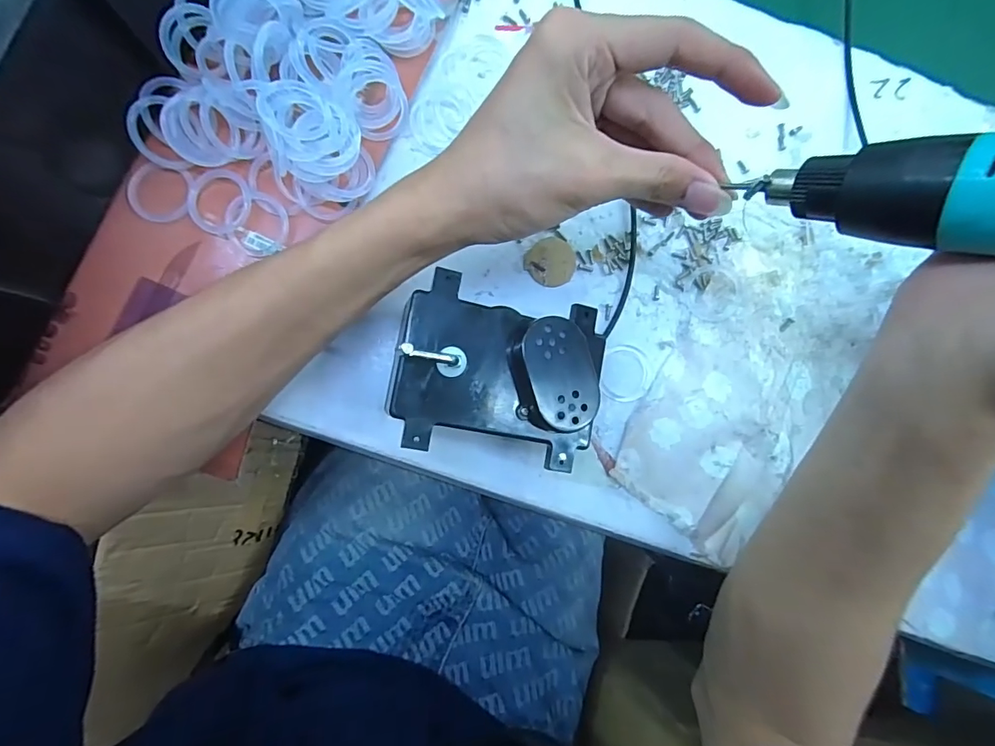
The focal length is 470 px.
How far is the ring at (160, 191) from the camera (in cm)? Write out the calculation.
Edges: (153, 163), (153, 223)
Actual size: about 3.1 cm
Apparent size = 223 - 163 = 60 px
Distance from the camera = focal length * actual size / apparent size = 470 * 3.1 / 60 = 24.3 cm
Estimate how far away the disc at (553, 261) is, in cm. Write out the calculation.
Edges: (522, 261), (577, 261)
Actual size: about 3.2 cm
Apparent size = 577 - 522 = 55 px
Distance from the camera = focal length * actual size / apparent size = 470 * 3.2 / 55 = 27.3 cm
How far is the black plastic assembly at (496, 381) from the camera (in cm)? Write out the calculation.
Edges: (394, 356), (600, 395)
Actual size: about 9.8 cm
Apparent size = sqrt((600 - 394)^2 + (395 - 356)^2) = 210 px
Distance from the camera = focal length * actual size / apparent size = 470 * 9.8 / 210 = 21.9 cm
